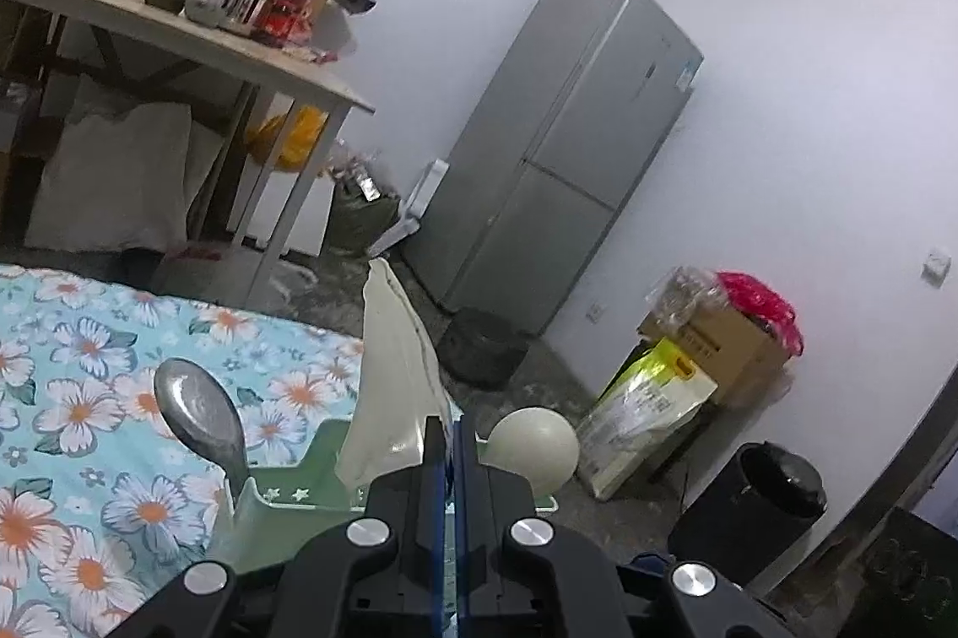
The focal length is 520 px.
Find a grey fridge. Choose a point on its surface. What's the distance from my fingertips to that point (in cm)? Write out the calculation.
Where the fingertips would meet: pixel (450, 440), depth ≈ 13.1 cm
Grey fridge: pixel (590, 85), depth ≈ 189.8 cm
Forward = object depth - fingertip depth = 189.8 - 13.1 = 176.7 cm
Right of the fingertips ≈ 55.8 cm
Down from the fingertips ≈ -91.4 cm
Straight-line distance = √(forward² + right² + down²) = √(176.7² + 55.8² + (-91.4)²) = 206.6 cm
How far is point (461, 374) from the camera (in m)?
1.808
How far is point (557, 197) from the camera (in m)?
2.150
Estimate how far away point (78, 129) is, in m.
1.021
